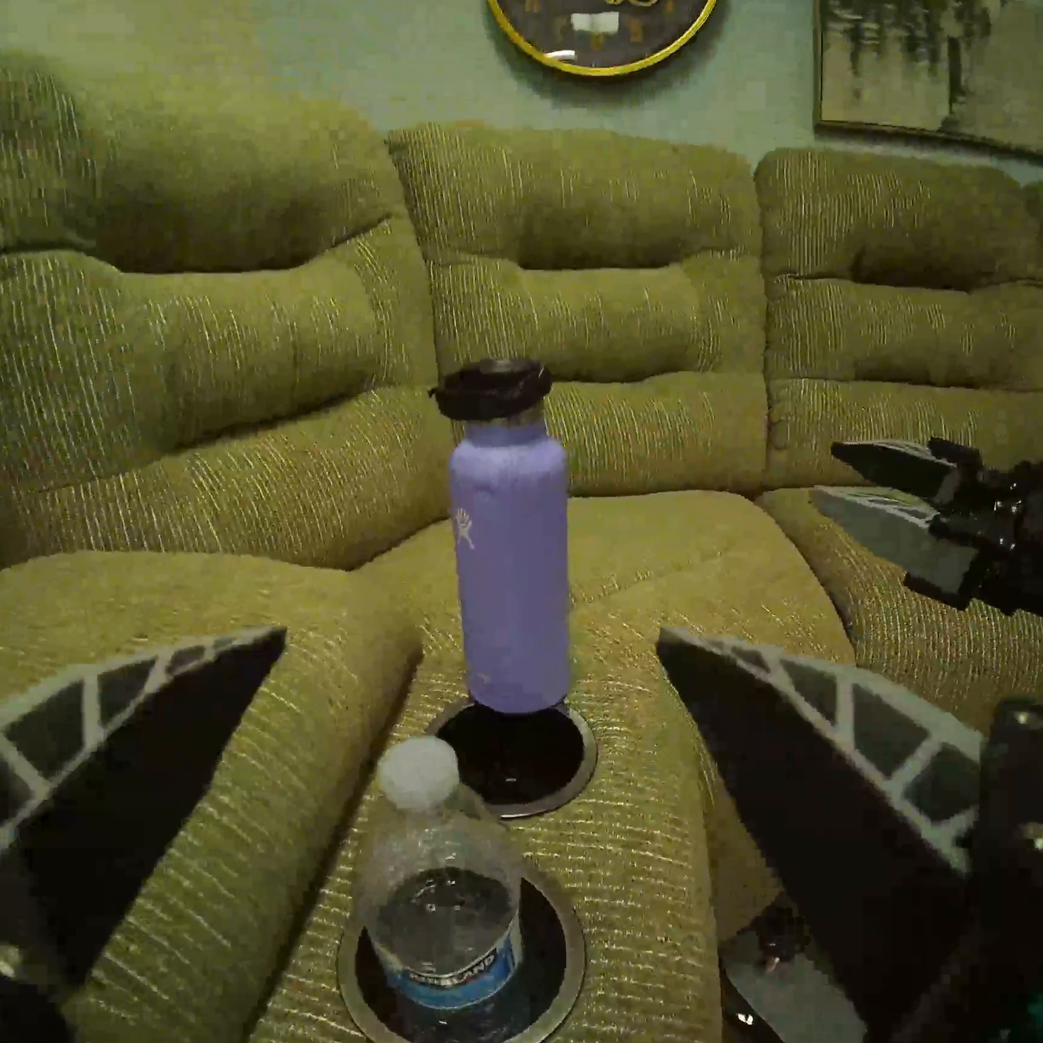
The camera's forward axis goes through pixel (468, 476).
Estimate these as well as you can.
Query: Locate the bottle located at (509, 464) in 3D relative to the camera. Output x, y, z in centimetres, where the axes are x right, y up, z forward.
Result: (2.3, 0.7, 34.1)
